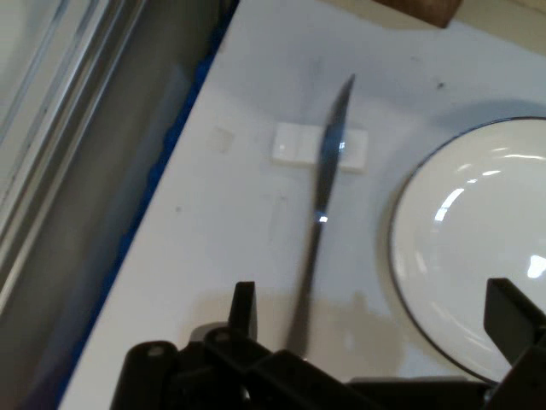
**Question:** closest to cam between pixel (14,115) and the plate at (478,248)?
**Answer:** the plate at (478,248)

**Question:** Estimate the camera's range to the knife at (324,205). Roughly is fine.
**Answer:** 407 millimeters

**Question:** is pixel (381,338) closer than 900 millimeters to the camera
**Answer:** yes

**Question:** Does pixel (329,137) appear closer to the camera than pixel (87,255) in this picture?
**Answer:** yes

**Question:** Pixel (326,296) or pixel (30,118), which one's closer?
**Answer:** pixel (326,296)

